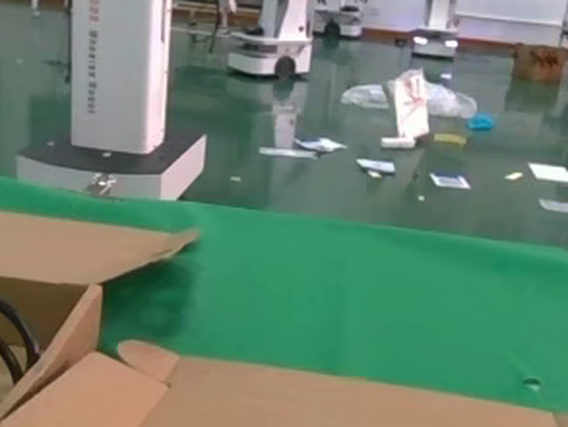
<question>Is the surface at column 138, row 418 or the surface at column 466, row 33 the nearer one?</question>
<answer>The surface at column 138, row 418 is closer.</answer>
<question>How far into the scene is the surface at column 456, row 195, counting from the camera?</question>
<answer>Its depth is about 3.52 meters.</answer>
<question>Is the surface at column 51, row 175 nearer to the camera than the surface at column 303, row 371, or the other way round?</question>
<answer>The surface at column 303, row 371 sits closer.</answer>
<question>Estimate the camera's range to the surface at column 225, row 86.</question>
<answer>About 5.18 meters.</answer>
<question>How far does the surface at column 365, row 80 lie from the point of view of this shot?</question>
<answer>That's 5.83 meters.</answer>
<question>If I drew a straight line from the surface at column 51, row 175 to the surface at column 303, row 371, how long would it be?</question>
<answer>It comes to 2.12 meters.</answer>
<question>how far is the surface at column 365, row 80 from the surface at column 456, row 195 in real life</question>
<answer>I'd say 2.49 meters.</answer>
